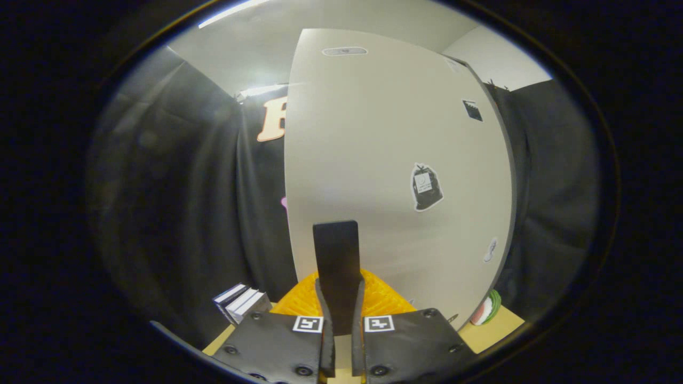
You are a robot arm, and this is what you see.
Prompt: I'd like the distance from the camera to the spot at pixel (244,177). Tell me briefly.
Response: Looks like 736mm.

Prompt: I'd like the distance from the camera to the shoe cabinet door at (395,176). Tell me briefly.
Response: Looks like 175mm.

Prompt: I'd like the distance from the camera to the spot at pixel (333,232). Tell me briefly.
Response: Looks like 125mm.

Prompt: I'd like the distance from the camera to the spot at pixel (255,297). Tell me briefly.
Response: Looks like 378mm.

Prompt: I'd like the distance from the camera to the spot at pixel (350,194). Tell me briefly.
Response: Looks like 170mm.

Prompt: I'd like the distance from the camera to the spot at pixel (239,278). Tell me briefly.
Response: Looks like 650mm.

